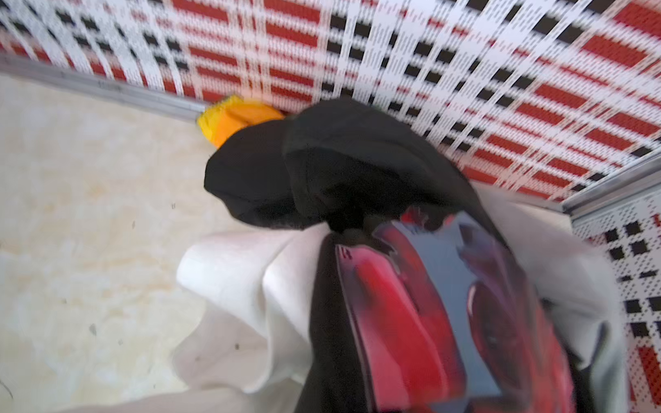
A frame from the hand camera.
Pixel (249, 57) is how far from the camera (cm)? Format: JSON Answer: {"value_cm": 39.8}
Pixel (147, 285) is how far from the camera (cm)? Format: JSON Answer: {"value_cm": 34.4}
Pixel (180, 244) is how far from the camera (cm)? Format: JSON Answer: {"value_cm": 36.7}
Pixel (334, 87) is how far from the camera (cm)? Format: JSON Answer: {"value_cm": 41.6}
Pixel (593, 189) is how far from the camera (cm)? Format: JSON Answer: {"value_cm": 45.1}
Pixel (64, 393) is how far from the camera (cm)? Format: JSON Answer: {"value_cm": 29.9}
